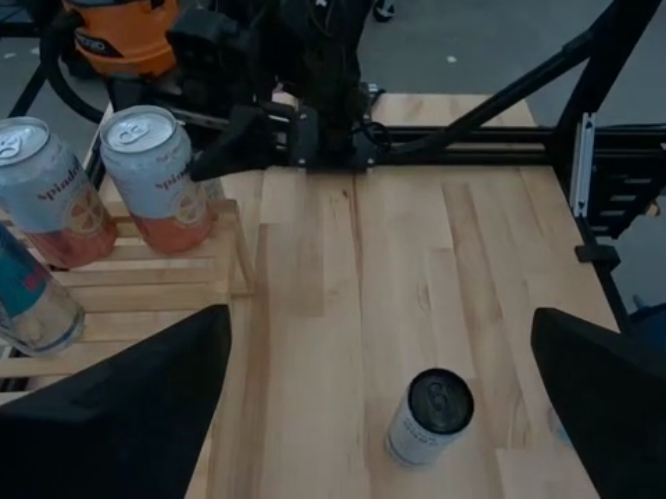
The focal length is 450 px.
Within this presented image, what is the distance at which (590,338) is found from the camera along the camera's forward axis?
85 millimetres

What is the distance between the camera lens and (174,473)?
80 millimetres

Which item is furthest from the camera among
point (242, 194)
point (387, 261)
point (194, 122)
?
point (242, 194)

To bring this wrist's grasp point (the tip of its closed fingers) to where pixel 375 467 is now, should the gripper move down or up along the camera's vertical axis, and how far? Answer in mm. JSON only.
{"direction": "down", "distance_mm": 211}

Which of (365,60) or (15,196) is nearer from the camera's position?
(15,196)

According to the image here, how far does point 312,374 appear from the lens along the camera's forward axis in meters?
0.529

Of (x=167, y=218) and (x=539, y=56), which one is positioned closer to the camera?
(x=167, y=218)

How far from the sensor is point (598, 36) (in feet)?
1.817

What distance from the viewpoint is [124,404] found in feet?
0.211

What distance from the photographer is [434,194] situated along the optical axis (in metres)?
0.698

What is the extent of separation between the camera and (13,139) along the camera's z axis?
0.330m

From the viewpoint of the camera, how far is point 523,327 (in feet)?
1.855

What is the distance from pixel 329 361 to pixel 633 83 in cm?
265.0

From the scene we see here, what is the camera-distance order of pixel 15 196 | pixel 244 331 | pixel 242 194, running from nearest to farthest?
pixel 15 196
pixel 244 331
pixel 242 194

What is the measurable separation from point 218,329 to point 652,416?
0.266ft

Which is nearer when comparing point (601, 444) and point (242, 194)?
point (601, 444)

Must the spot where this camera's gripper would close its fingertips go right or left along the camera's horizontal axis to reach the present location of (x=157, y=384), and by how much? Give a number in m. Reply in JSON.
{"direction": "left", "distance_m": 0.043}

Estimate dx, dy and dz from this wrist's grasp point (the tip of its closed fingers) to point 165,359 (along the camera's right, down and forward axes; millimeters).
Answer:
(-43, -2, -33)

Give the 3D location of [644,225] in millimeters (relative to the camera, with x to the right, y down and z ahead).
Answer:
(1316, -103, 1828)

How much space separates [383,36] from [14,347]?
2.593 meters

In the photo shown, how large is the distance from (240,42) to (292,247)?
31.3 cm

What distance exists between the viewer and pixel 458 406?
0.353 metres

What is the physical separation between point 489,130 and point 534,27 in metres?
2.365

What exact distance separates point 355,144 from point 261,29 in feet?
1.091

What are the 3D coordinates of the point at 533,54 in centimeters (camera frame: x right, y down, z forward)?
(111.8, -108.7, 245.0)

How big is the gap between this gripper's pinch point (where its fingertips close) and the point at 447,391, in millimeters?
280

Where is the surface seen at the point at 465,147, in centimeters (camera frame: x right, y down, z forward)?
(22.4, -17.2, 74.9)
